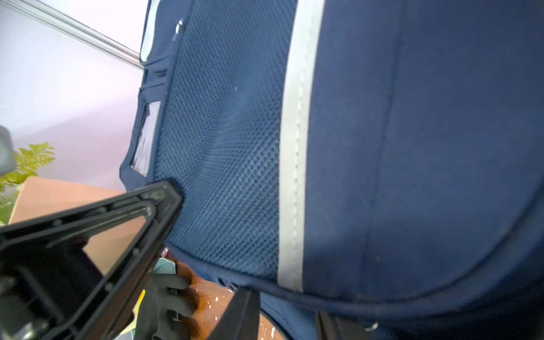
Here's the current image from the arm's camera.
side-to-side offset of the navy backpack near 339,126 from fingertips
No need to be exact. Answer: Right 2 centimetres.
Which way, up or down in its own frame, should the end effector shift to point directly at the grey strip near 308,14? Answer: Up.
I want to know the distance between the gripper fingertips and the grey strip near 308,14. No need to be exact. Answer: 10 centimetres.
